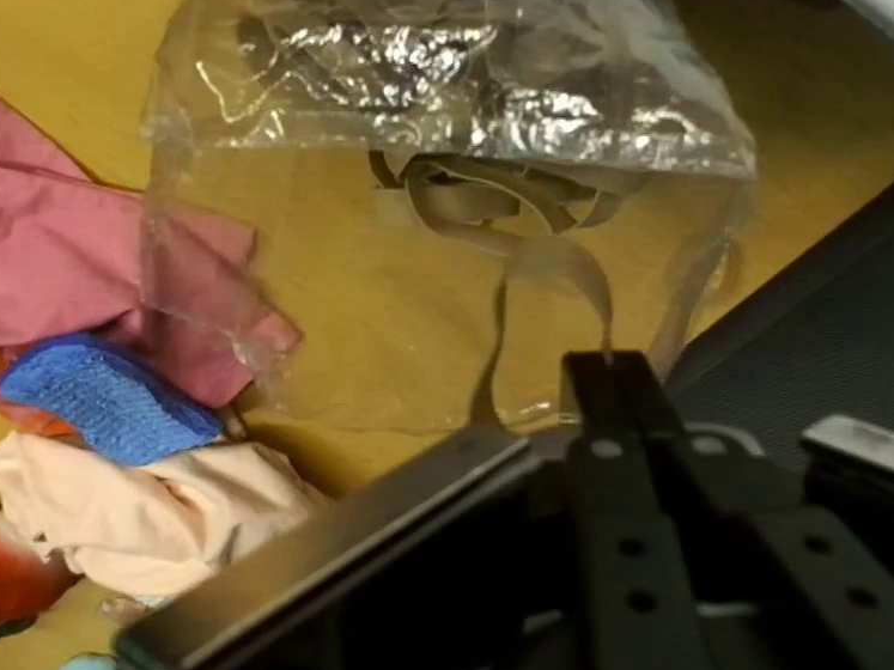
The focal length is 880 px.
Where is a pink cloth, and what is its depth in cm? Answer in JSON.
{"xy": [16, 236], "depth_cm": 47.1}
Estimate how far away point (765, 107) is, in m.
0.428
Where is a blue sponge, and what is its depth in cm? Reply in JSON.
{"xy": [80, 379], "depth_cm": 46.0}
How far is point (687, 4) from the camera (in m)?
0.399
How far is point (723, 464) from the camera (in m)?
0.120
